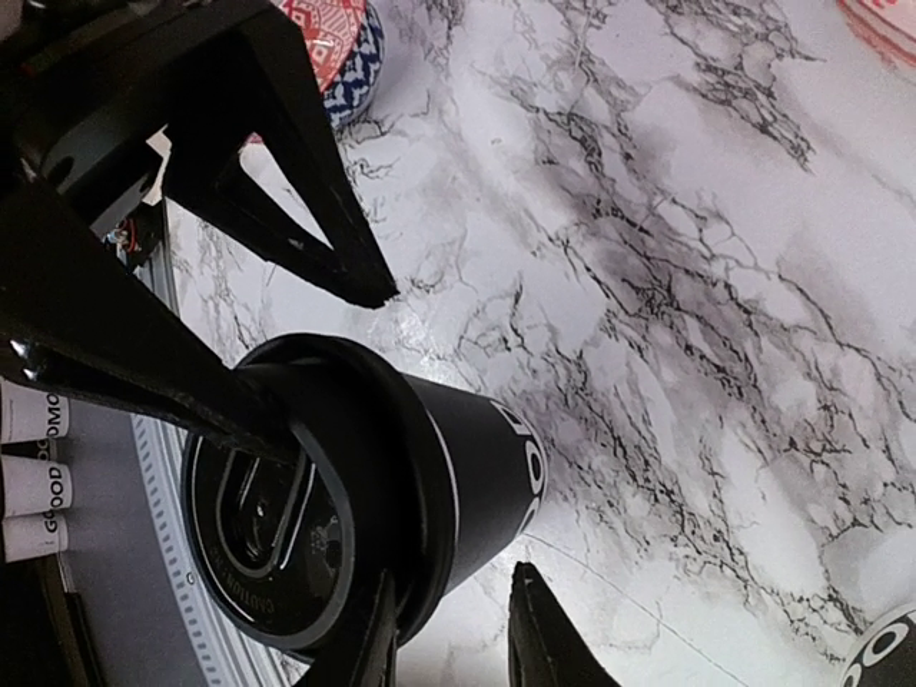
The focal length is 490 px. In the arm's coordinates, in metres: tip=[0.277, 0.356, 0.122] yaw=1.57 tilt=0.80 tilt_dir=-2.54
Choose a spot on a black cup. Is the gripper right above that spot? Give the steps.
Black cup: pixel (418, 475)
Where the gripper would land: (455, 588)
Gap right in the picture ≈ -0.006 m
Gap up in the picture ≈ 0.025 m
Picture right, in the arm's axes = (cos(yaw), sin(yaw)) = (cos(1.57), sin(1.57)) = (0.001, 1.000)
Picture up, in the arm's axes = (-sin(yaw), cos(yaw)) = (-1.000, 0.001)
Move = gap right * picture right + gap up * picture up = -0.006 * (0.001, 1.000) + 0.025 * (-1.000, 0.001) = (-0.025, -0.006) m
New position = tip + move = (0.277, 0.356) + (-0.025, -0.006) = (0.252, 0.350) m
Distance to move = sqrt((-0.025)^2 + (-0.006)^2) = 0.026 m
Lined up (within 0.02 m)? 0.026 >= 0.02, so no
